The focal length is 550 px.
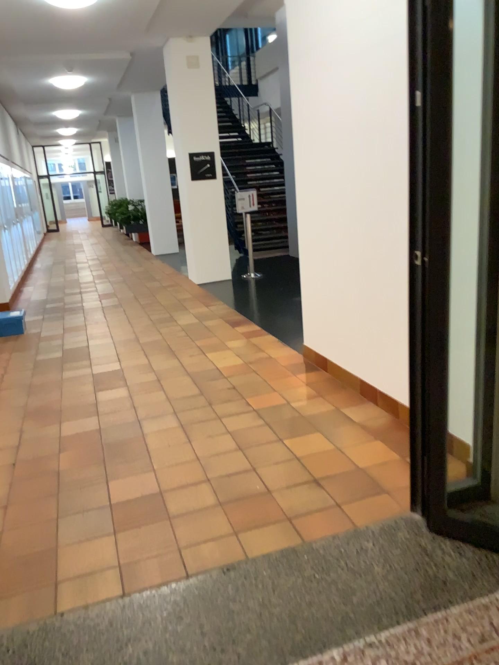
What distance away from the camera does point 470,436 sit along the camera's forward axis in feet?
9.25

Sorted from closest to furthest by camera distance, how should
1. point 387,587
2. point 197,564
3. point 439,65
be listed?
point 439,65 < point 387,587 < point 197,564

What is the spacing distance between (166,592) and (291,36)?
12.3 feet

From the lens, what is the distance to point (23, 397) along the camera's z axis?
14.4 ft

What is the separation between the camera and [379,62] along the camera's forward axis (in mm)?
3018

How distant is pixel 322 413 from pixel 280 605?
172 cm

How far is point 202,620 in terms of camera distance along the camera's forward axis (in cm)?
196

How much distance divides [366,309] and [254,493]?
1.47 metres

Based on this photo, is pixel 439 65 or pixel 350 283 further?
pixel 350 283

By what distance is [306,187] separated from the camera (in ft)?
13.6

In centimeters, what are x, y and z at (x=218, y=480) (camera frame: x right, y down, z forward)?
(-16, 81, 288)

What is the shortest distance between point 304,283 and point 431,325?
7.67 feet

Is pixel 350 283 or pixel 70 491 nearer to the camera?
pixel 70 491

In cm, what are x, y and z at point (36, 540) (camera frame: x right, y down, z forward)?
(-96, 98, 250)

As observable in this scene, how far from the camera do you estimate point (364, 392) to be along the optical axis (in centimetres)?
385

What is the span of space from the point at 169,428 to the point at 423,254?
6.99 feet

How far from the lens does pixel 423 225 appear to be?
206cm

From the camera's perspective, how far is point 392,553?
222cm

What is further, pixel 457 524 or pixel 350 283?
pixel 350 283

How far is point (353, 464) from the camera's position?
291cm

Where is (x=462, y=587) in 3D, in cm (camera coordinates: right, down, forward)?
(79, 96, 202)

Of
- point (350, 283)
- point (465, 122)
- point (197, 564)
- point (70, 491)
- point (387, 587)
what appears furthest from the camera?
point (350, 283)

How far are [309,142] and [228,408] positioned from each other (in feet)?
6.54
